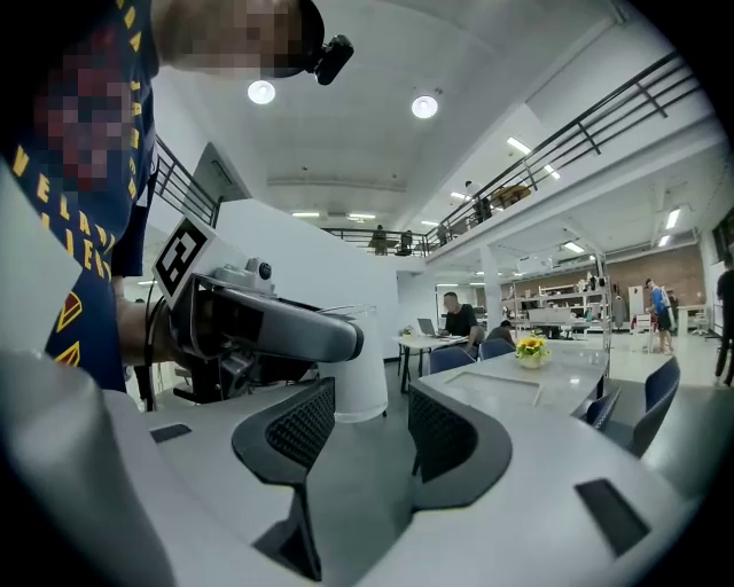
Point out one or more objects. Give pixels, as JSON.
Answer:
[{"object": "cup", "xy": [358, 385]}]

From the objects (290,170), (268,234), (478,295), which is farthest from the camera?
(478,295)

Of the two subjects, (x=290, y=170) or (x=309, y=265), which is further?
(x=290, y=170)

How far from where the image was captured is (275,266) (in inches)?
108.53

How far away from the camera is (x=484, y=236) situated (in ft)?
10.718

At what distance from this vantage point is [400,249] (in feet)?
18.137

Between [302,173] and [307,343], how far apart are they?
689.9cm

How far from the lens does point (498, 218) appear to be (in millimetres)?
2774

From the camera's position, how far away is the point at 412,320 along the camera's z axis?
5486 mm

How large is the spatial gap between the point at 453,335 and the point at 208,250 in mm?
2570

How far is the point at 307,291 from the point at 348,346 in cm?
303.1

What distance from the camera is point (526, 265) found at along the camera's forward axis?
7.788ft

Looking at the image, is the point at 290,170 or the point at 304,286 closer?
the point at 304,286

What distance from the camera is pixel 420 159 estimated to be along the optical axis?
475.7cm

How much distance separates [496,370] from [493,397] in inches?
13.17

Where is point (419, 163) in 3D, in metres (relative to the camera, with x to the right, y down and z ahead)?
(1.747, -4.442, 4.950)

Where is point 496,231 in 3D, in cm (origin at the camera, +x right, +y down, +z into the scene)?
(262.3, -128.6, 295.8)

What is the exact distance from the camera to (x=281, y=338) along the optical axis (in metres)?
0.088
